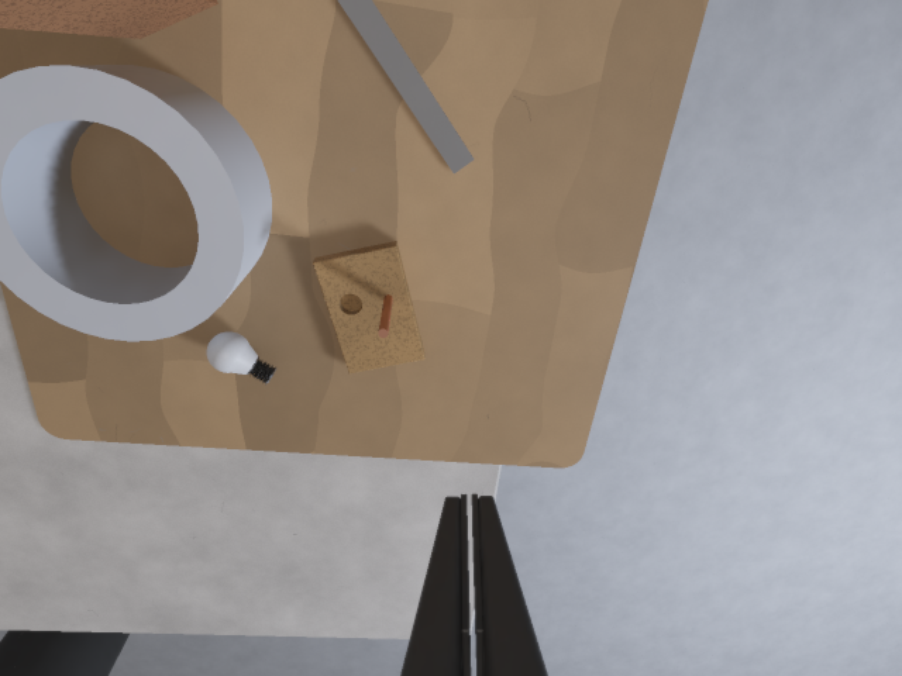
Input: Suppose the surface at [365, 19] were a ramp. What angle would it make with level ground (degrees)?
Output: 0
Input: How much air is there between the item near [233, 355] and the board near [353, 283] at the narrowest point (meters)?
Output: 0.037
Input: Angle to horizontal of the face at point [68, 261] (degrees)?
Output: 90
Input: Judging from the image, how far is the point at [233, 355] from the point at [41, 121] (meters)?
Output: 0.127
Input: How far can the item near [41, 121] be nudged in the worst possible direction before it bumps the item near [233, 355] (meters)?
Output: 0.018
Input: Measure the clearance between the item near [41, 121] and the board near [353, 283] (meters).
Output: 0.025
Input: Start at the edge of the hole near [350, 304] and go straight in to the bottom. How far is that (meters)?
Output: 0.005
